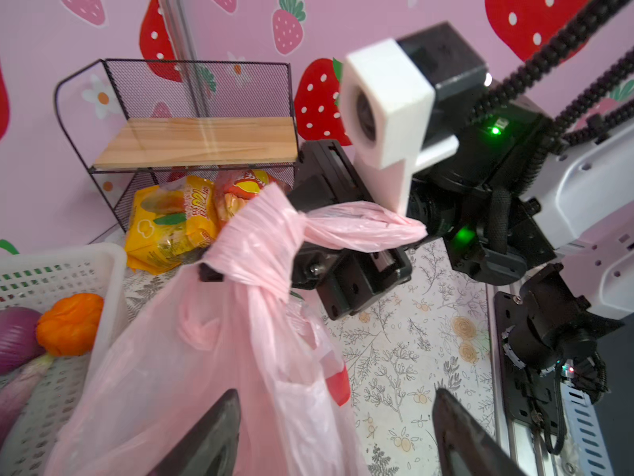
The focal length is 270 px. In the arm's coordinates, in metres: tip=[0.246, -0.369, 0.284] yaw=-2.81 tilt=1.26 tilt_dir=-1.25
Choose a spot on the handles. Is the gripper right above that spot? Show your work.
Handles: pixel (257, 256)
Where the gripper would land: (335, 411)
Offset right in the image ≈ -0.033 m
Offset up in the image ≈ 0.047 m
Image right, in the arm's axes = (cos(yaw), sin(yaw)) = (cos(-2.81), sin(-2.81)) = (-0.946, -0.326)
Image up, in the arm's axes = (-sin(yaw), cos(yaw)) = (0.326, -0.946)
Move = offset right × image right + offset up × image up = -0.033 × (-0.946, -0.326) + 0.047 × (0.326, -0.946) = (0.047, -0.034) m
New position = tip + move = (0.246, -0.369) + (0.047, -0.034) = (0.293, -0.403) m
Length of the move = √(0.047² + (-0.034)²) = 0.058 m
Lined up (within 0.02 m)? 0.058 ≥ 0.02, so no
